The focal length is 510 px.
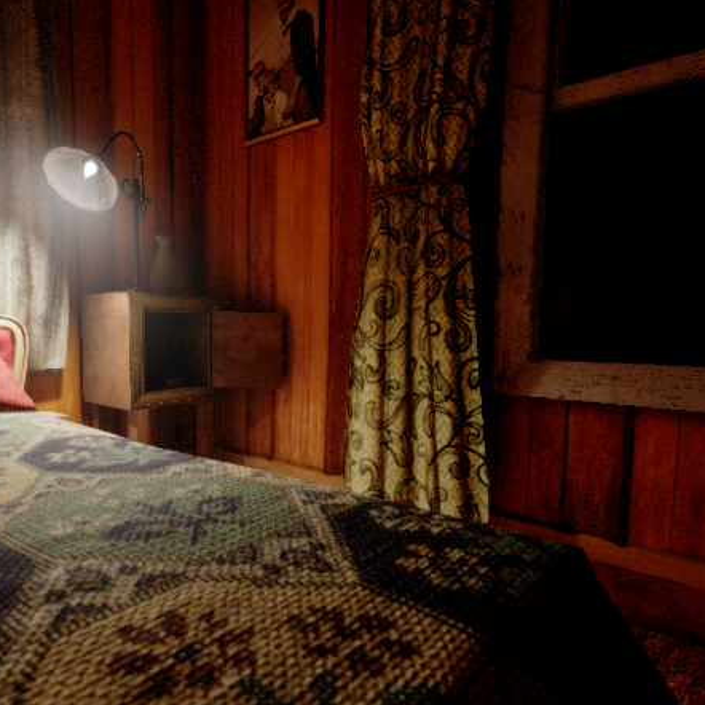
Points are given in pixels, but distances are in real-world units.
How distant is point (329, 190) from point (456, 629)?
1765 mm

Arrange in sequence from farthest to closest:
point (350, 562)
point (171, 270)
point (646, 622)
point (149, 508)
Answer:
point (171, 270), point (646, 622), point (149, 508), point (350, 562)

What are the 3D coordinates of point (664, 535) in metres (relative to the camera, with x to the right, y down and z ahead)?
(0.81, 0.48, 1.37)

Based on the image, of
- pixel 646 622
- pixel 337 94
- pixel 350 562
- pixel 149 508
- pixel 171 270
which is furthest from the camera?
pixel 171 270

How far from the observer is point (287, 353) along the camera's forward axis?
6.97 ft

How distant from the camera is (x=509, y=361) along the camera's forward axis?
1562 mm

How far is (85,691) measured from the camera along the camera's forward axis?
336 mm

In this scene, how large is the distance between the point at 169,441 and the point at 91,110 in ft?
4.70

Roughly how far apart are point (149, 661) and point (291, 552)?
22 cm

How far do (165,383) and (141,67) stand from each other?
141cm

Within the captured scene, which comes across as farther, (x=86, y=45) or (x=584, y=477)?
(x=86, y=45)

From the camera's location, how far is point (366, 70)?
5.59 ft

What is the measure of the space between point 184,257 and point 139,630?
7.37 ft

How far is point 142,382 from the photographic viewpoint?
185 cm

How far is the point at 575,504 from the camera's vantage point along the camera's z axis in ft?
4.91

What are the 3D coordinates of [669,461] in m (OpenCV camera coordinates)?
(0.81, 0.28, 1.37)

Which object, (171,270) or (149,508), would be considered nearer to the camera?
(149,508)

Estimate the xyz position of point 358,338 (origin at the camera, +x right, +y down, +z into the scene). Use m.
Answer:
(0.01, -0.04, 1.73)

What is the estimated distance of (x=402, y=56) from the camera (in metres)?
1.61

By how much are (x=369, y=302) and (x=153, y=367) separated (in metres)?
1.11

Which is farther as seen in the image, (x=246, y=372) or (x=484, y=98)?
(x=246, y=372)

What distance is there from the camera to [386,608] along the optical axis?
473 mm

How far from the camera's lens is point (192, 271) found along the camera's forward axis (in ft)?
8.14
